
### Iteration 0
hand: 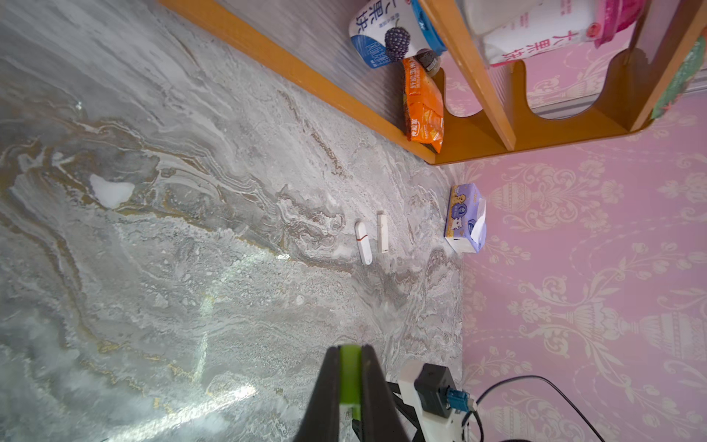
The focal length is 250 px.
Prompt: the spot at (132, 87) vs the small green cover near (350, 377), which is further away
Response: Between the small green cover near (350, 377) and the spot at (132, 87), the one that lies farther from the camera is the spot at (132, 87).

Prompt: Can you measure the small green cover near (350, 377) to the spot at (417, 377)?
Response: The direct distance between the small green cover near (350, 377) and the spot at (417, 377) works out to 201mm.

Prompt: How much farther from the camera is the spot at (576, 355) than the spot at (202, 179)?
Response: From the viewpoint, the spot at (576, 355) is farther than the spot at (202, 179) by approximately 380mm.


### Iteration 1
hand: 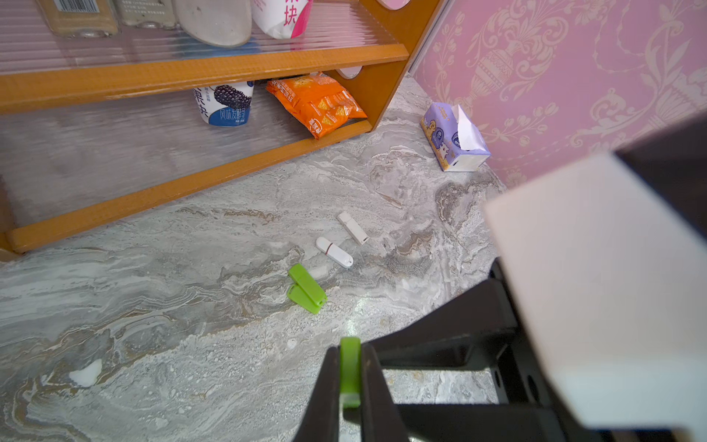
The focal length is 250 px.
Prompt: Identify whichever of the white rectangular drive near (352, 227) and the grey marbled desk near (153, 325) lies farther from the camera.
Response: Between the grey marbled desk near (153, 325) and the white rectangular drive near (352, 227), the one that lies farther from the camera is the white rectangular drive.

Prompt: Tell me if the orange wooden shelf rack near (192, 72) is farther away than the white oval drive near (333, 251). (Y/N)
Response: N.

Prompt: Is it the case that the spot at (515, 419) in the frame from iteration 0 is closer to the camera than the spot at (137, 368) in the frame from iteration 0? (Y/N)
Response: N.

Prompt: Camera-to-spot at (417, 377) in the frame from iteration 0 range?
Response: From where the picture was taken, the spot at (417, 377) in the frame from iteration 0 is about 246mm away.

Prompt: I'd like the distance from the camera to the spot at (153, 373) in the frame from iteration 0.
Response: In camera coordinates, the spot at (153, 373) in the frame from iteration 0 has a depth of 171mm.

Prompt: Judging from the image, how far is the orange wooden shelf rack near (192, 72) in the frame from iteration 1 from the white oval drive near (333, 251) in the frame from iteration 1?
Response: Going straight from the orange wooden shelf rack near (192, 72) in the frame from iteration 1 to the white oval drive near (333, 251) in the frame from iteration 1 covers 236mm.

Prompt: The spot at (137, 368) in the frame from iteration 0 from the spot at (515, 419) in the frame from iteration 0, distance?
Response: A string stretched from the spot at (137, 368) in the frame from iteration 0 to the spot at (515, 419) in the frame from iteration 0 would measure 836mm.

